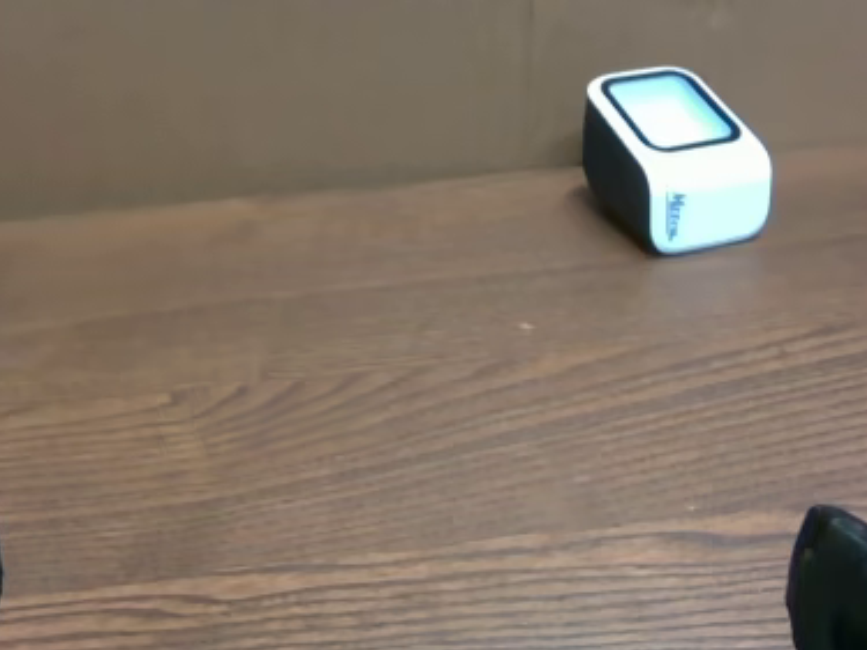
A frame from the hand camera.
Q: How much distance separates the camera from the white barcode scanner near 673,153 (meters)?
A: 0.474 m.
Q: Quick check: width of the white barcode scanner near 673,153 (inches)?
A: 4.8 in.
